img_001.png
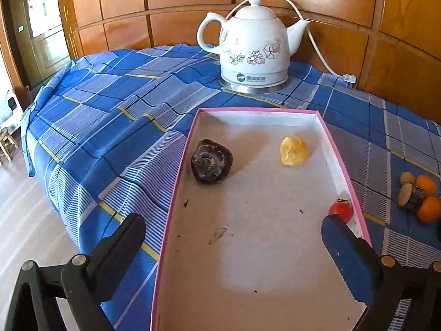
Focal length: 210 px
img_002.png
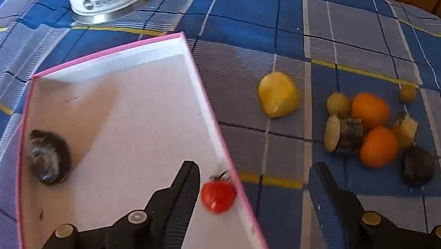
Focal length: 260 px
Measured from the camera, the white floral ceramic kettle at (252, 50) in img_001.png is 14.1 inches away.
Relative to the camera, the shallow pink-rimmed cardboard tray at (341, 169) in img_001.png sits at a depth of 8.9 inches.
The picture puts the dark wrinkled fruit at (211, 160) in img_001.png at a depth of 9.3 inches.
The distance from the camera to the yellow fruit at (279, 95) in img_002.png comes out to 9.6 inches.
